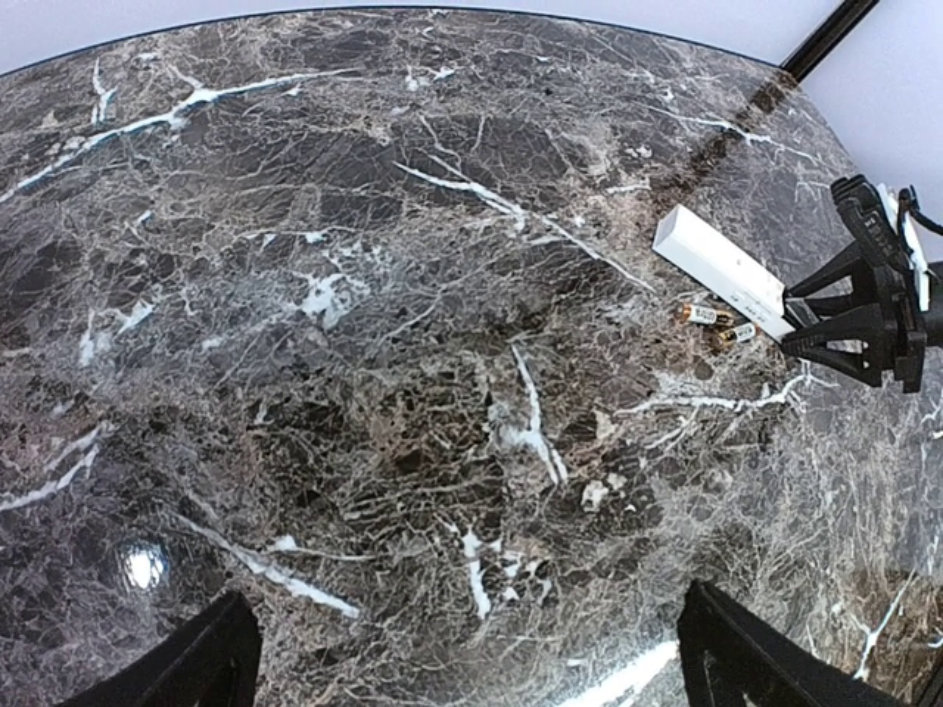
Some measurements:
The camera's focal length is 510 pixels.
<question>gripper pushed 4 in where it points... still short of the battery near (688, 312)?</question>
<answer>yes</answer>
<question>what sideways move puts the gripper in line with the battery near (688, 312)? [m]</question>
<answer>right by 0.134</answer>
